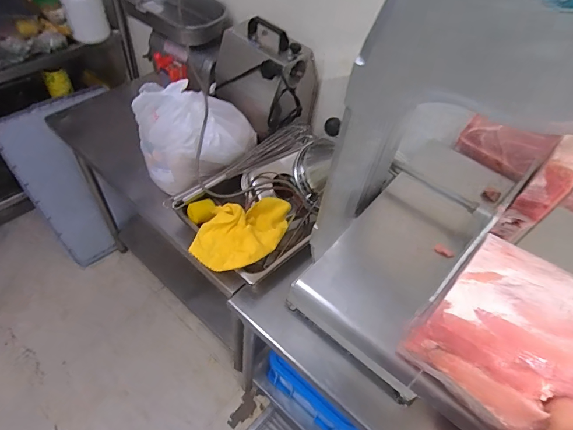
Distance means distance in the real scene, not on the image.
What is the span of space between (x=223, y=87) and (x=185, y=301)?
1.026 metres

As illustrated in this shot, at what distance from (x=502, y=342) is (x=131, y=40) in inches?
83.03

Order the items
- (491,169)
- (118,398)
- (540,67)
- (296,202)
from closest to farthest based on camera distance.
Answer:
(540,67), (491,169), (296,202), (118,398)

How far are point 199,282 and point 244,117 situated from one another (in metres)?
0.865

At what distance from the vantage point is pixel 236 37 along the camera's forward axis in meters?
1.073

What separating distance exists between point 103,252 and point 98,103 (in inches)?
34.30

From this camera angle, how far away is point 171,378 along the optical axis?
1551 millimetres

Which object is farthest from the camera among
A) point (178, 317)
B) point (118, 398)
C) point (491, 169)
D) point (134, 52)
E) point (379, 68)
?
point (134, 52)

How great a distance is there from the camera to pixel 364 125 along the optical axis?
0.491 meters

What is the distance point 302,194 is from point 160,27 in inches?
30.08

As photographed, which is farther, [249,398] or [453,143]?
[249,398]

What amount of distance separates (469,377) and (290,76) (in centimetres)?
92.2

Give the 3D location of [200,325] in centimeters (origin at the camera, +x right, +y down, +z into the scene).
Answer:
(-40.6, 52.3, 165.1)

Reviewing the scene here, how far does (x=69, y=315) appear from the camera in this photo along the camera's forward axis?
1.708 meters

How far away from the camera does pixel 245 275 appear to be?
85.2 cm

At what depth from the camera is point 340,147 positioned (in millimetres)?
542

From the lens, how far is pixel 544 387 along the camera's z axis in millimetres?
312

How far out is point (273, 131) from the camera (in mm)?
1136

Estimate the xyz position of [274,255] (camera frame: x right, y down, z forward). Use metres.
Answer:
(-0.035, 0.110, 0.944)

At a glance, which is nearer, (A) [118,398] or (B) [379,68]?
(B) [379,68]

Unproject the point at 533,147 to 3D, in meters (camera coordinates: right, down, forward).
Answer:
(0.431, -0.114, 0.679)

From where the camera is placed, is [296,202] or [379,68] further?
[296,202]

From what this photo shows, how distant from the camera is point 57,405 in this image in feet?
4.724
